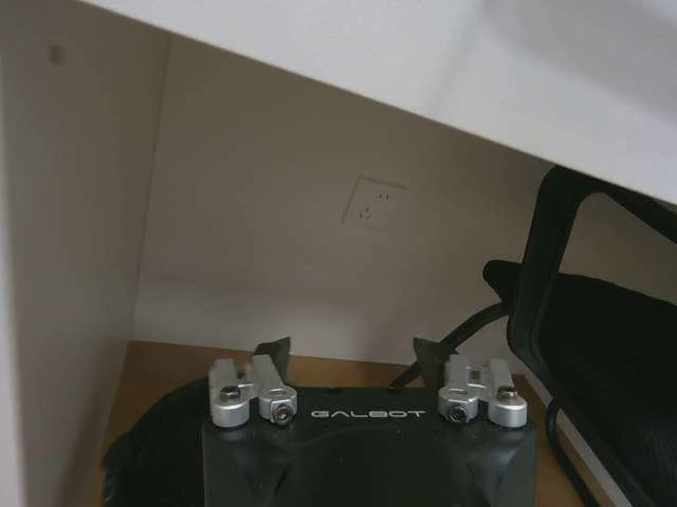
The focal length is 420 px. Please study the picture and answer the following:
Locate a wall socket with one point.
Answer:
(372, 201)

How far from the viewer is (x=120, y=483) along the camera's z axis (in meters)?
0.33

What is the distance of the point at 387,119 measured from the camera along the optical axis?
2.041ft

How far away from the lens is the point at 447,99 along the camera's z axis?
0.391 ft

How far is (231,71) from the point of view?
535 millimetres
